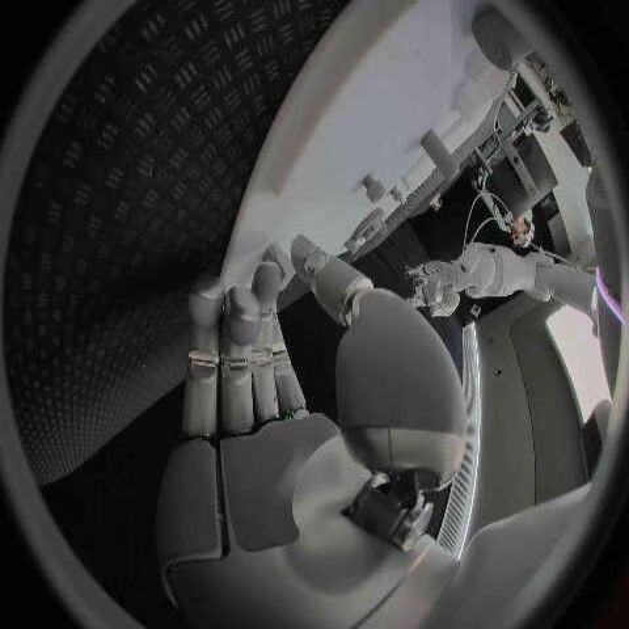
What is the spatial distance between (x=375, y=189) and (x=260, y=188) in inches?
3.36

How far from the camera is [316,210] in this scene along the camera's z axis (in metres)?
0.128

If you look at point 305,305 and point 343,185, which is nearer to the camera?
point 343,185

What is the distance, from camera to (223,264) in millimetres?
114

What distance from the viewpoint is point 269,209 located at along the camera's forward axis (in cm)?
9.3

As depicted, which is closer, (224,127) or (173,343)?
(224,127)

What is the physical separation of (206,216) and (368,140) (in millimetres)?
94

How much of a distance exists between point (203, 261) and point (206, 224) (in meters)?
0.026

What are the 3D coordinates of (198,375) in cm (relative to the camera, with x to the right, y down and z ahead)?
(-5.7, 2.5, 7.8)

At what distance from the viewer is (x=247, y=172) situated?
73mm

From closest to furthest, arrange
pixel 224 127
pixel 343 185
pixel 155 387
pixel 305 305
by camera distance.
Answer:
pixel 224 127
pixel 343 185
pixel 155 387
pixel 305 305

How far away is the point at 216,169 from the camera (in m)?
0.061

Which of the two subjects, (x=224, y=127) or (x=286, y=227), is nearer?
(x=224, y=127)

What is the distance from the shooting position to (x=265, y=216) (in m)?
0.096

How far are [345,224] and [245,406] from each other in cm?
18.3

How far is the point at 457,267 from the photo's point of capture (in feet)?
1.034

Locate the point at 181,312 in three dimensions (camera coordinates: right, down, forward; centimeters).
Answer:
(-10.2, -0.2, 12.0)

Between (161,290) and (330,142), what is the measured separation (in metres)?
0.115

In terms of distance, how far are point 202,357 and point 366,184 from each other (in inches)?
5.68

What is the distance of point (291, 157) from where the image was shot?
0.064 m

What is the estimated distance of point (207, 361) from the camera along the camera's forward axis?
0.083 meters

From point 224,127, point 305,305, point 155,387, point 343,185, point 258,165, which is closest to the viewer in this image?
point 224,127

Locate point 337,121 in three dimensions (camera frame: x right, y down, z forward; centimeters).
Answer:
(1.2, -6.4, 5.5)
